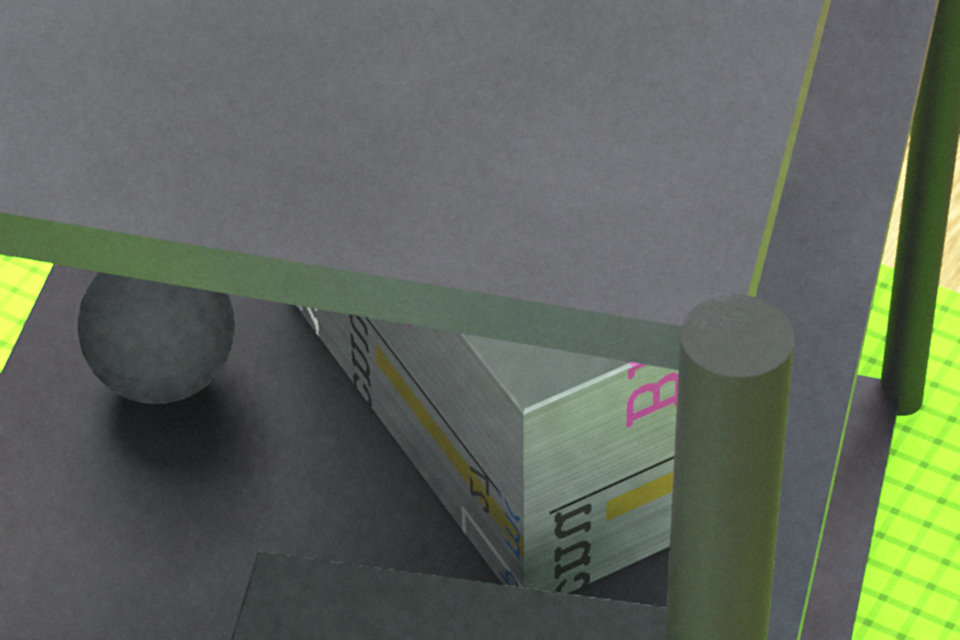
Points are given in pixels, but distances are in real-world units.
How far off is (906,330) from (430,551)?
0.392m

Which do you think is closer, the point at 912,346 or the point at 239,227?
the point at 239,227

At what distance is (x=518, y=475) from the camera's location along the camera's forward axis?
0.700m

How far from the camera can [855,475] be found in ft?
3.608

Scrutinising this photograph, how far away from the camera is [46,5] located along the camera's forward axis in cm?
49.9

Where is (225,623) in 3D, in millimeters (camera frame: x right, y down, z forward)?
(-61, 73, 733)

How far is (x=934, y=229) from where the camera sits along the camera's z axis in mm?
1062

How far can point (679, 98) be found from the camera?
48.2 cm

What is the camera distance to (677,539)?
18.66 inches

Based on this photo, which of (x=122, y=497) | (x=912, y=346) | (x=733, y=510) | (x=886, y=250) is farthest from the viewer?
(x=886, y=250)

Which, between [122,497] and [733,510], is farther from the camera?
[122,497]

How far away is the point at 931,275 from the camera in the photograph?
42.50 inches

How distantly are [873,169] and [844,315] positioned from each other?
0.187 ft

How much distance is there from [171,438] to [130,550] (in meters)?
0.038

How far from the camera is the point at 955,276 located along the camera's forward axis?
2.163m

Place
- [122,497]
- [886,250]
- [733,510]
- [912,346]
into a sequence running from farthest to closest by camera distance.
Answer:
[886,250] → [912,346] → [122,497] → [733,510]

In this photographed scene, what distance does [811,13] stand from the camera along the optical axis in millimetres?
496

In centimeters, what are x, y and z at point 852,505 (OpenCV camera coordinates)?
(13.3, 6.6, 109.0)

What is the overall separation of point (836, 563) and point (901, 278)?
10.4 centimetres

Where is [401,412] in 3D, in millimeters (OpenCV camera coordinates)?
(-20, 23, 760)

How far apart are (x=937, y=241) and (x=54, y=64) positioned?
2.041 feet

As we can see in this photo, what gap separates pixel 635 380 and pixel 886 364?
43.9 centimetres
